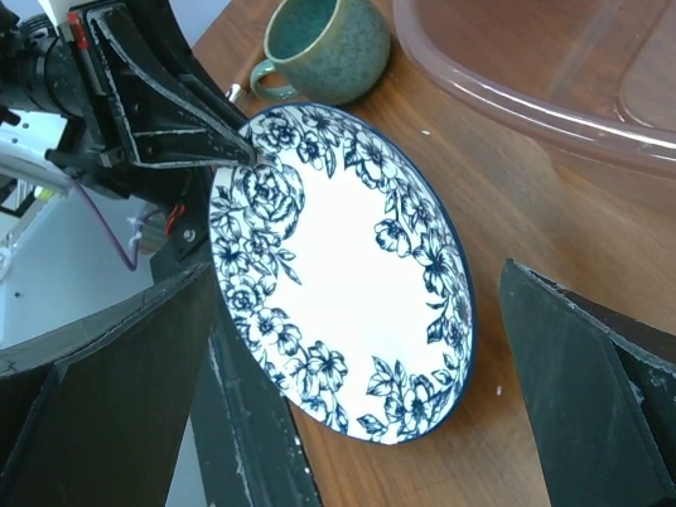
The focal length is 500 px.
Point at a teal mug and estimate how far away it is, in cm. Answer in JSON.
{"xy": [327, 39], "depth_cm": 41.6}
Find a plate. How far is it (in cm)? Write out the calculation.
Pixel: (343, 276)
Endpoints: (262, 112), (423, 433)
Span in pixels = sqrt((423 - 262)**2 + (433 - 112)**2) = 359 px
Physical span ~ 20.9 cm
Distance = focal length * physical span / span in pixels = 500 * 20.9 / 359 = 29.1 cm
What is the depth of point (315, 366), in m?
0.341
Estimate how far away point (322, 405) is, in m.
0.335
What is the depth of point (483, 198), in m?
0.369
